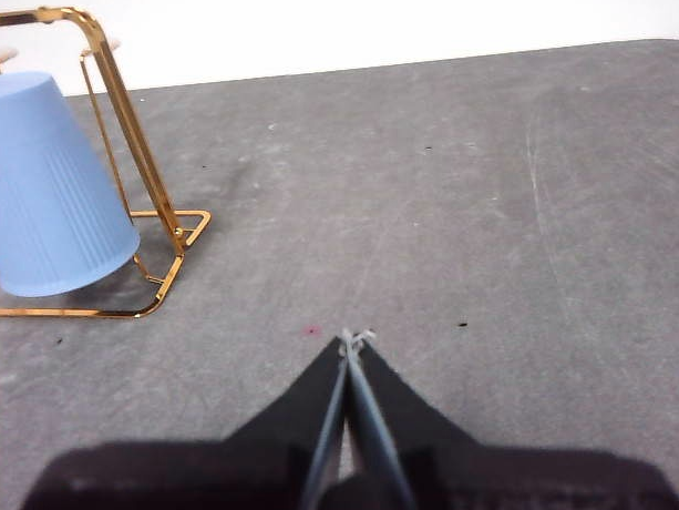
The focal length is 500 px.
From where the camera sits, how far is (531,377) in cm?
25.3

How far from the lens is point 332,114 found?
0.578 meters

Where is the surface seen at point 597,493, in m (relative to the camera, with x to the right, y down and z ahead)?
(0.027, 0.025, 0.053)

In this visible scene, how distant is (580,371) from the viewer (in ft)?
0.829

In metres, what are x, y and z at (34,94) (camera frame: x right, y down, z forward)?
(-0.153, -0.081, 0.256)

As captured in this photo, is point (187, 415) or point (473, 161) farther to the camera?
point (473, 161)

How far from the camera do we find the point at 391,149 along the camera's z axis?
489 millimetres

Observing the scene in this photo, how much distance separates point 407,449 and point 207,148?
509 millimetres

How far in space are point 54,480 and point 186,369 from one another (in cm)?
24.4

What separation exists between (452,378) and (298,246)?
6.32 inches

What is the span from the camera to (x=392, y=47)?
27.82 inches

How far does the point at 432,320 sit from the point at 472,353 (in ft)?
0.105

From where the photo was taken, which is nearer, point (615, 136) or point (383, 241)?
point (383, 241)

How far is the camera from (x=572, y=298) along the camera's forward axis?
0.295 m

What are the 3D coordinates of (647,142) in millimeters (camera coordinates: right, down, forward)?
(274, -100, 438)

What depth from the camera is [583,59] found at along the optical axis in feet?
2.090

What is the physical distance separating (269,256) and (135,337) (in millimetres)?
104

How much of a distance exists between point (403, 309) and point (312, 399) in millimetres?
216

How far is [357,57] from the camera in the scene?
2.349 ft

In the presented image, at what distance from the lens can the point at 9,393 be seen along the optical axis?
288 millimetres

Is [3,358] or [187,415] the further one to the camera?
[3,358]

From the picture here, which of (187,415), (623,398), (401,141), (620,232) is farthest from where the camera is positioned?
(401,141)

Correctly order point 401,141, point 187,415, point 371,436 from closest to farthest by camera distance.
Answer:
1. point 371,436
2. point 187,415
3. point 401,141
